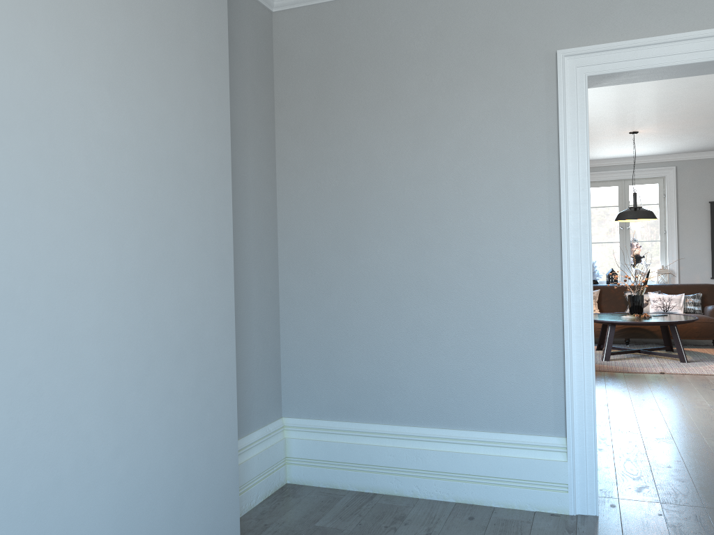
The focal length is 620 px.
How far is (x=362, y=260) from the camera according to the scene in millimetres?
3324

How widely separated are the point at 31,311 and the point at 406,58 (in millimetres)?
2291

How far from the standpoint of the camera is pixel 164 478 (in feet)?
6.91

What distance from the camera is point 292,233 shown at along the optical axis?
3.47 meters

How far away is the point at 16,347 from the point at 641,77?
284 centimetres

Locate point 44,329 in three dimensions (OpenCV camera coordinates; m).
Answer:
(-0.84, 0.18, 1.66)

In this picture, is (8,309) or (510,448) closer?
(8,309)

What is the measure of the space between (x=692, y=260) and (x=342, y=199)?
25.3ft

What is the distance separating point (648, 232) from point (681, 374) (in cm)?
365

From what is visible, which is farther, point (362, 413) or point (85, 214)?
point (362, 413)

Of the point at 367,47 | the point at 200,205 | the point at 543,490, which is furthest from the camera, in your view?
the point at 367,47

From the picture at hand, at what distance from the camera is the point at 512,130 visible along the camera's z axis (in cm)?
304

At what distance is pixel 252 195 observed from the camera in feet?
10.7

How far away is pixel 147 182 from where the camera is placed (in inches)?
81.2

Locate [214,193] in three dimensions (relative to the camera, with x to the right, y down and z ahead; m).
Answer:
(-0.56, -0.28, 2.43)

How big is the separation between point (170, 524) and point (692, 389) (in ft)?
16.7

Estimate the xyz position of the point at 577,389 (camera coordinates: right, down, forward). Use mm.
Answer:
(1043, 594, 2921)

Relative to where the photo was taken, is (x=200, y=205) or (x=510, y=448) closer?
(x=200, y=205)

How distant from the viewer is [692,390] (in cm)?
557

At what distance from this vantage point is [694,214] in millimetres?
9158

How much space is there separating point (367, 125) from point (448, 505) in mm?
1995

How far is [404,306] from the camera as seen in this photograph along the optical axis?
3243mm

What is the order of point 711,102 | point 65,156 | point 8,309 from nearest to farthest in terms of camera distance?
point 8,309 → point 65,156 → point 711,102
